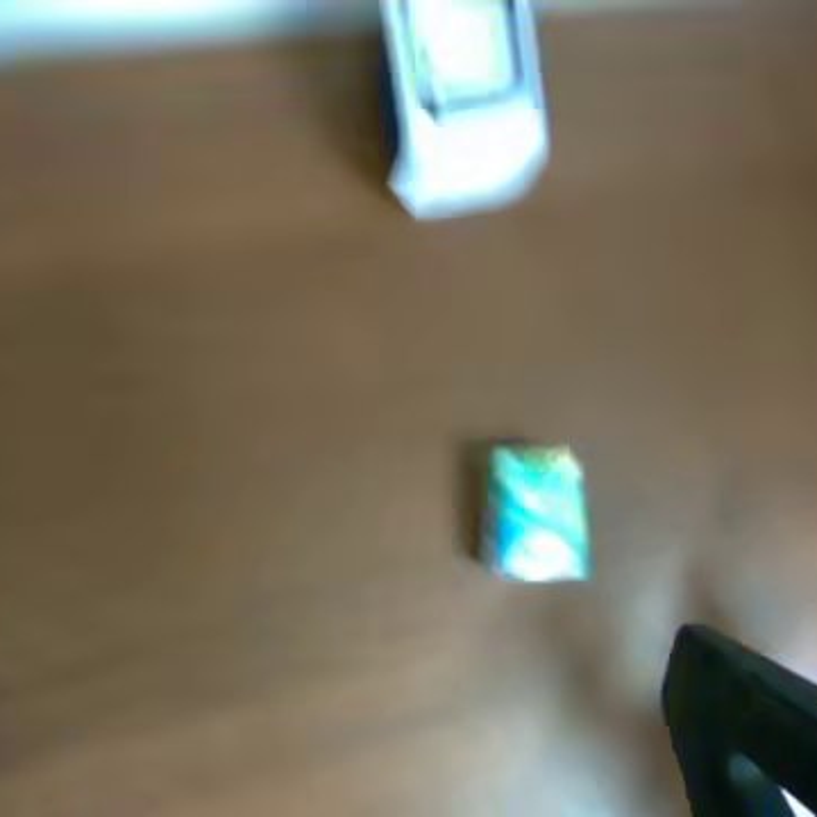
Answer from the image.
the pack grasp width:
2.5 inches
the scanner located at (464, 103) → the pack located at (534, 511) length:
9.9 inches
